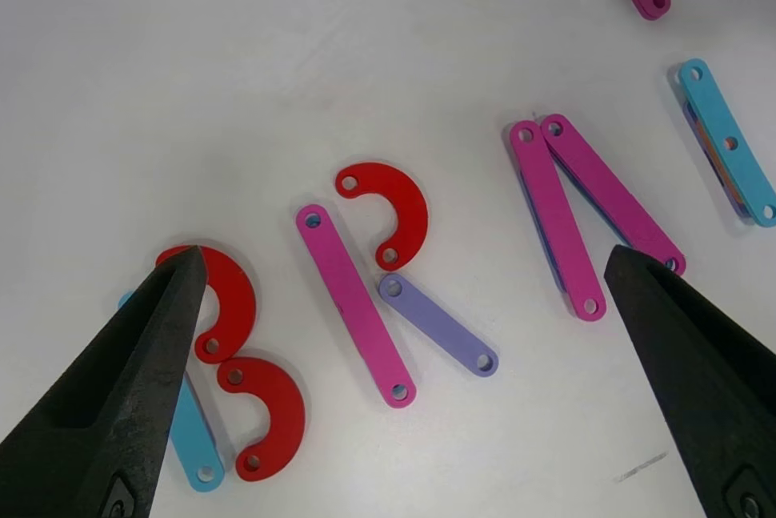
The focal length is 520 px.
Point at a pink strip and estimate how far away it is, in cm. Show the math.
Location: (320, 234)
Edges: (305, 207), (405, 406)
Apparent span = √((405 - 305)² + (406 - 207)²) = 223 px
Real span ≈ 13.1 cm
Depth = focal length · real span / apparent span = 520 · 13.1 / 223 = 30.5 cm
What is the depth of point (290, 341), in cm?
30.9
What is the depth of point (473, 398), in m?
0.315
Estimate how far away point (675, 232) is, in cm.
33.3
